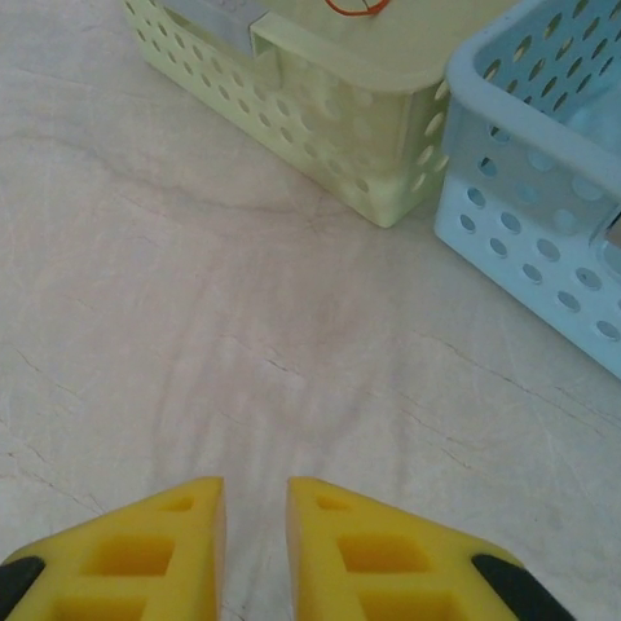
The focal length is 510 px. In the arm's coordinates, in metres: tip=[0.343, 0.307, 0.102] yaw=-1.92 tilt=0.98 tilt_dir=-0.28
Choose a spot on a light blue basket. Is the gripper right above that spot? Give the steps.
Light blue basket: pixel (558, 130)
Where the gripper would land: (283, 548)
Gap right in the image ≈ 0.079 m
Gap up in the image ≈ 0.088 m
Image right, in the arm's axes = (cos(yaw), sin(yaw)) = (cos(-1.92), sin(-1.92)) = (-0.342, -0.940)
Image up, in the arm's axes = (-sin(yaw), cos(yaw)) = (0.940, -0.342)
Move = gap right × image right + gap up × image up = 0.079 × (-0.342, -0.940) + 0.088 × (0.940, -0.342) = (0.056, -0.104) m
Target = tip + move = (0.343, 0.307) + (0.056, -0.104) = (0.399, 0.203) m
Distance to move = √(0.056² + (-0.104)²) = 0.118 m
Lined up (within 0.02 m)? 0.118 ≥ 0.02, so no
